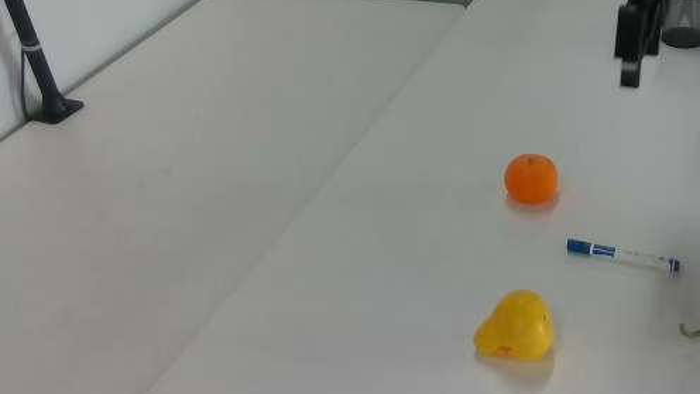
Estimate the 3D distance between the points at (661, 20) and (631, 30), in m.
0.10
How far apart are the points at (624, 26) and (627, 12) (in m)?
0.01
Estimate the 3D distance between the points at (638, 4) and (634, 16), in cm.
2.9
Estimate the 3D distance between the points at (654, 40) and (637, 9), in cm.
12.7
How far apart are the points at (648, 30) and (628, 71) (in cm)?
4.9
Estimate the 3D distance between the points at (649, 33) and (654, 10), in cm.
2.6
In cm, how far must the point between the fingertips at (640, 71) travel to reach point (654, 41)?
4.8
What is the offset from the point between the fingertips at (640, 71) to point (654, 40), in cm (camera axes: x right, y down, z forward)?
2.1, -4.0, 1.8
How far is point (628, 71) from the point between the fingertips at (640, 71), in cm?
6.2
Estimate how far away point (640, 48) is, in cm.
95.0
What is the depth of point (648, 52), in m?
1.05
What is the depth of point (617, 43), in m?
0.93
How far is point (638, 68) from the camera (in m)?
0.96
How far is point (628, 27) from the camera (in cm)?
92.1
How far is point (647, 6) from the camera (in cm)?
93.4
